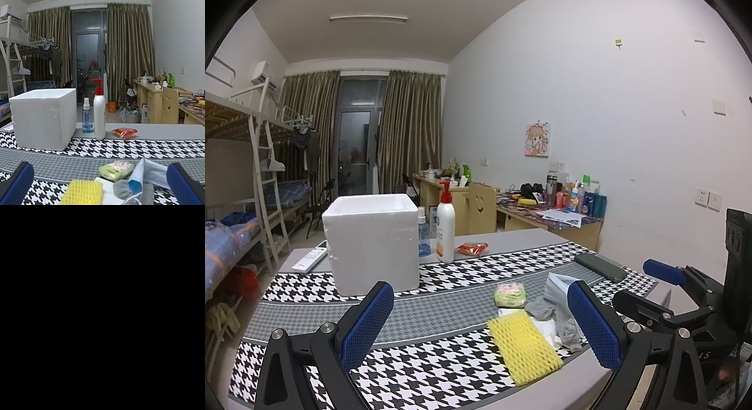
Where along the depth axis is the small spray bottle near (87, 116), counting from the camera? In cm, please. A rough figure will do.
58 cm
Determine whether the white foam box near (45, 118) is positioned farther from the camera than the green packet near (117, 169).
Yes
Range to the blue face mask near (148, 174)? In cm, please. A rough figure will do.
28 cm
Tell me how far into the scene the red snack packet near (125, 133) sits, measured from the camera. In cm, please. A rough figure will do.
53 cm
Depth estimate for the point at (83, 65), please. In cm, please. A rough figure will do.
417 cm
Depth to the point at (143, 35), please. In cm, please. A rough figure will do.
374 cm
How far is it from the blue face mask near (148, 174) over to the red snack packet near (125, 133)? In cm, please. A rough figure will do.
25 cm
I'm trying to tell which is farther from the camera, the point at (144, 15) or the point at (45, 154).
The point at (144, 15)
